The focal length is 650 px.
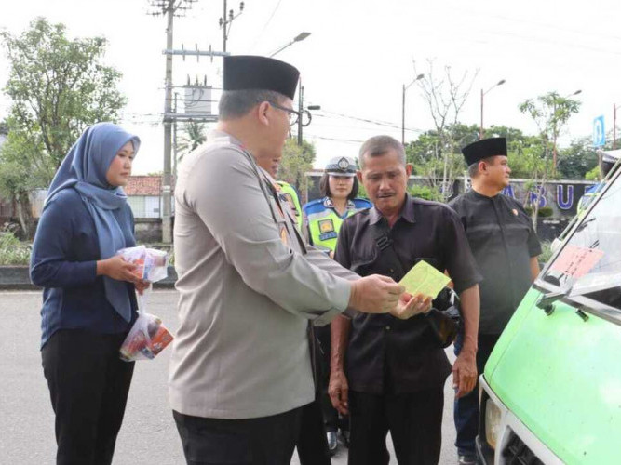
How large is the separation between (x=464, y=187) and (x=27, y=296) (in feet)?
76.9

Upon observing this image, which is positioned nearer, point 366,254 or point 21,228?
point 366,254

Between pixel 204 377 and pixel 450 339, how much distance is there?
1.13 m

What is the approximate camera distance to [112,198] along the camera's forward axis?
2964 millimetres

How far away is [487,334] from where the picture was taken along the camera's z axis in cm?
376

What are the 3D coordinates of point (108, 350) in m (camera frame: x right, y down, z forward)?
(-0.88, 0.52, 2.83)

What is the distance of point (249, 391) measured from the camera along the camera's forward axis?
1.90m

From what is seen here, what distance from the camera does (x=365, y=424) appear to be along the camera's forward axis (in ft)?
9.00

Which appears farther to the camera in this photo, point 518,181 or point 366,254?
point 518,181

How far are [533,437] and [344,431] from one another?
2953 millimetres

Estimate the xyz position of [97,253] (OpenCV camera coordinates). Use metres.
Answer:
(-0.95, 0.09, 2.87)

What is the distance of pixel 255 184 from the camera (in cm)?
187

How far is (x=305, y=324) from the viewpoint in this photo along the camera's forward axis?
6.89 ft

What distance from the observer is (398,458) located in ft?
8.88

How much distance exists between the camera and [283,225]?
203 cm

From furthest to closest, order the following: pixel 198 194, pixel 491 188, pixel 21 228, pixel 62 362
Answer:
1. pixel 21 228
2. pixel 491 188
3. pixel 62 362
4. pixel 198 194

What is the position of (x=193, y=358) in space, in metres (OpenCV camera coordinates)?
(-0.35, 0.38, 1.93)

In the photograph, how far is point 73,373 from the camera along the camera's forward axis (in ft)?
8.89

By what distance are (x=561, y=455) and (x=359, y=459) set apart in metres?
1.39

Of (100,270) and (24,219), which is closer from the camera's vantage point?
(100,270)

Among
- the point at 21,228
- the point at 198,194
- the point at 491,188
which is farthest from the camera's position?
the point at 21,228

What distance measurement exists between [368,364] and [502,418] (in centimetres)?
84

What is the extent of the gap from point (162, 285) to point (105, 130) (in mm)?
7923
